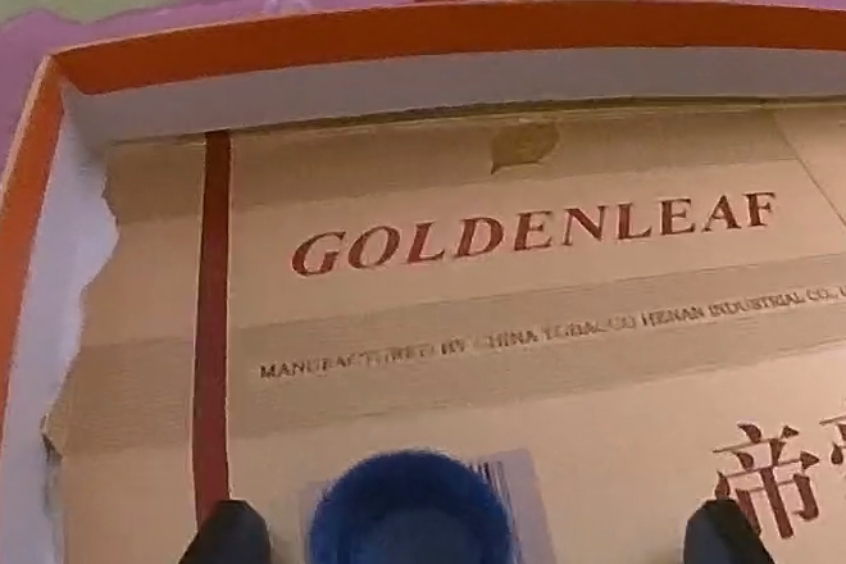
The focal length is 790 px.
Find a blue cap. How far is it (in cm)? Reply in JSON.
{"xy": [409, 544], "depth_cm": 11.6}
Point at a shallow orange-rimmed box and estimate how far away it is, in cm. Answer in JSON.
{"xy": [437, 58], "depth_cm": 18.0}
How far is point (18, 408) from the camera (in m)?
0.12
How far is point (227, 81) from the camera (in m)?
0.17
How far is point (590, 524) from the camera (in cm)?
12.7
